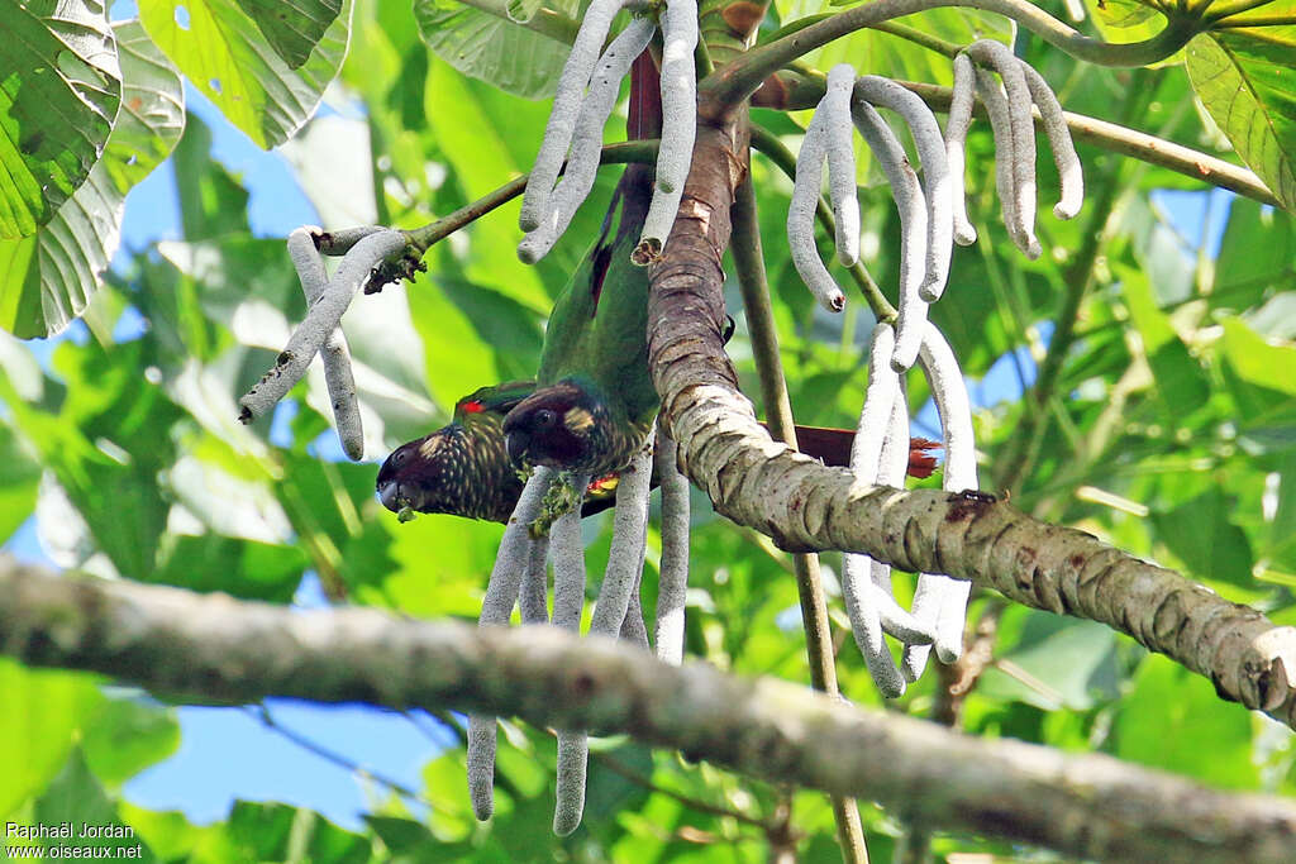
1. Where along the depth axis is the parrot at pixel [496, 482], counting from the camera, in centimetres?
The distance from the camera to the parrot at pixel [496, 482] is 84 centimetres.
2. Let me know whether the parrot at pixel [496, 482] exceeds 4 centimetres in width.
yes
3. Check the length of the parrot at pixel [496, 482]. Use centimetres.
The longest side of the parrot at pixel [496, 482] is approximately 23 centimetres.
